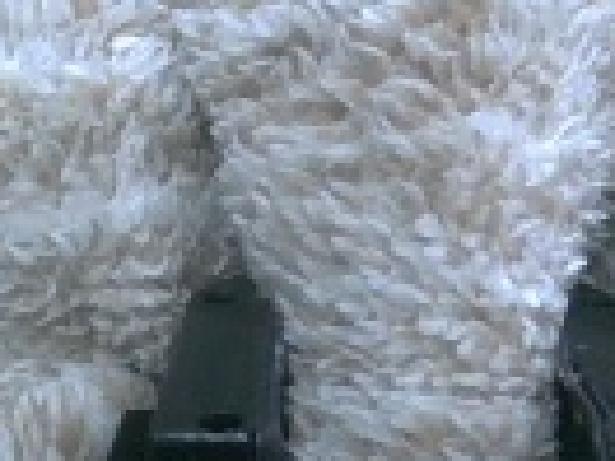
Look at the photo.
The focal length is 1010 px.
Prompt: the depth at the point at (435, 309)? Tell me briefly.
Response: 9.4 centimetres from the camera.

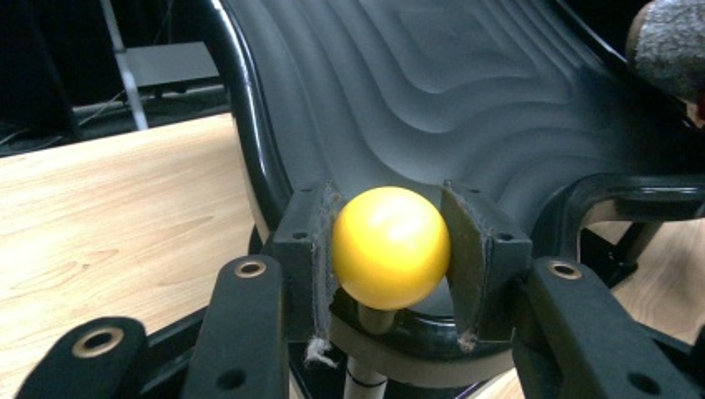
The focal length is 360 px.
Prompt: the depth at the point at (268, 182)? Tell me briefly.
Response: 12.7 centimetres from the camera.

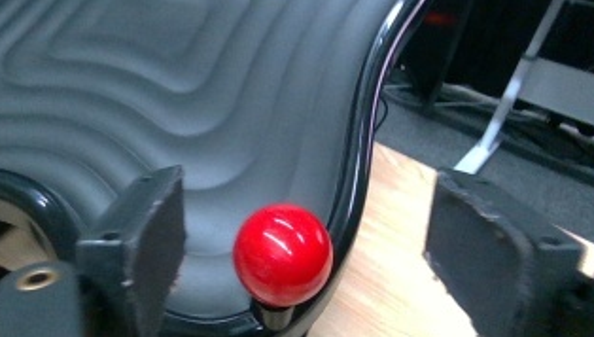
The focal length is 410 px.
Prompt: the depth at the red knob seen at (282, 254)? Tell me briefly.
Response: 11.3 centimetres from the camera.

